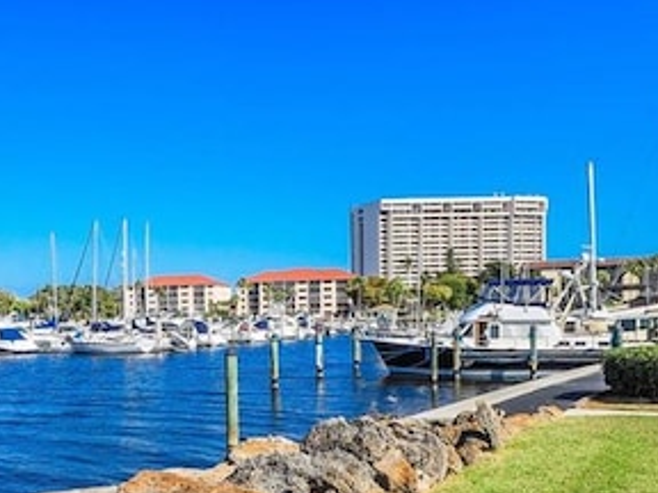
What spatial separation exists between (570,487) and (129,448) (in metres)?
15.2

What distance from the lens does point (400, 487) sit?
949 cm

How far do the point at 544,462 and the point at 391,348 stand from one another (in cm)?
2945

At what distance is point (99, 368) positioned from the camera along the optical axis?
50.4 meters

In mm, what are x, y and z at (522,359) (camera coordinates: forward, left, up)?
(37762, -8545, -5245)

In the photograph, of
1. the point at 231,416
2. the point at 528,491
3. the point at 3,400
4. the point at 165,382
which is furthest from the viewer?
the point at 165,382

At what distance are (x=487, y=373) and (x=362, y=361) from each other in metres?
15.1

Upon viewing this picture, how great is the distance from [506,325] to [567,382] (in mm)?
15457

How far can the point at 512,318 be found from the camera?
38608mm

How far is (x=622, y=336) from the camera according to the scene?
3695 centimetres

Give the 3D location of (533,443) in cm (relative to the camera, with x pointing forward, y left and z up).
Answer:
(1271, -308, -307)

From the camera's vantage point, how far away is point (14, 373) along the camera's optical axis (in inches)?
1875

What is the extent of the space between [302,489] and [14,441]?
17.8m

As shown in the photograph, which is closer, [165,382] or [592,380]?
[592,380]

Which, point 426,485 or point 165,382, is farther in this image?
point 165,382

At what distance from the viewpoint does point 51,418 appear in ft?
92.1

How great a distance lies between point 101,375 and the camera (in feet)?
149

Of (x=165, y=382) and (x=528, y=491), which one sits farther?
(x=165, y=382)

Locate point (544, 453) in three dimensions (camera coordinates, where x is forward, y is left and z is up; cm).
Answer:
(1184, -302, -298)

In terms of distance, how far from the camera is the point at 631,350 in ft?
61.4

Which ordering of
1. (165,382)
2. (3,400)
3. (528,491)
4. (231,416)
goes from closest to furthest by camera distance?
1. (528,491)
2. (231,416)
3. (3,400)
4. (165,382)

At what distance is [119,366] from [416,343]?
865 inches

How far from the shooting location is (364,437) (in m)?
10.4
